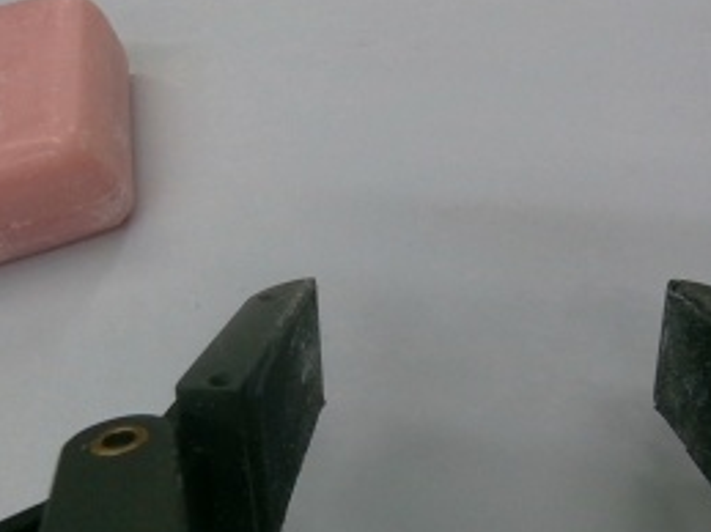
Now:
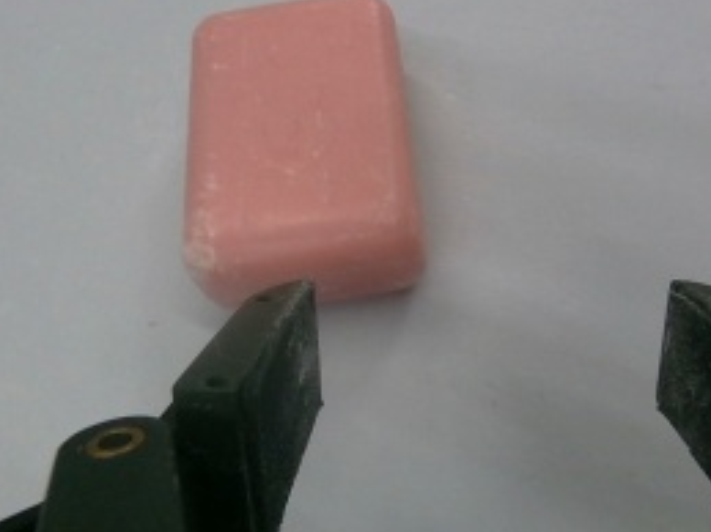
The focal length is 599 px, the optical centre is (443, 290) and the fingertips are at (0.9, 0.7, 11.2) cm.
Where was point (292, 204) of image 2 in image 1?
out of view
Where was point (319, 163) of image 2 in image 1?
out of view
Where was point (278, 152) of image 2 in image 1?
out of view
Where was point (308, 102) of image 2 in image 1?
out of view
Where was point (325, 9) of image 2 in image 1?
[26, 5]
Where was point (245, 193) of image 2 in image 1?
out of view
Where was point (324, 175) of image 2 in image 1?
out of view
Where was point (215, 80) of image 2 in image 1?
out of view
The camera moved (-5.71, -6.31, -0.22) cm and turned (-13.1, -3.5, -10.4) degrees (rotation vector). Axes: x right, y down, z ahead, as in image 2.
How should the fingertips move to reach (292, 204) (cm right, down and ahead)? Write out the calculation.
Match in image 1: out of view, so can't triangulate
Depth ~ 12.8 cm
Right of the camera = (x - centre x) * depth / focal length = (292 - 443) * 12.8 / 599 = -3.2 cm
Down from the camera = (y - centre y) * depth / focal length = (204 - 290) * 12.8 / 599 = -1.8 cm
Offset = (right, down, depth) - fingertips = (-3.2, -1.8, 12.8) - (0.9, 0.7, 11.2) = (-4.1, -2.5, 1.6) cm
If I closed now, would that point be between the fingertips? no
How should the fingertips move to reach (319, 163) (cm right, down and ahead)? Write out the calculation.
Match in image 1: out of view, so can't triangulate
Depth ~ 13.1 cm
Right of the camera = (x - centre x) * depth / focal length = (319 - 443) * 13.1 / 599 = -2.7 cm
Down from the camera = (y - centre y) * depth / focal length = (163 - 290) * 13.1 / 599 = -2.8 cm
Offset = (right, down, depth) - fingertips = (-2.7, -2.8, 13.1) - (0.9, 0.7, 11.2) = (-3.6, -3.5, 1.9) cm
If I closed now, would that point be between the fingertips? no
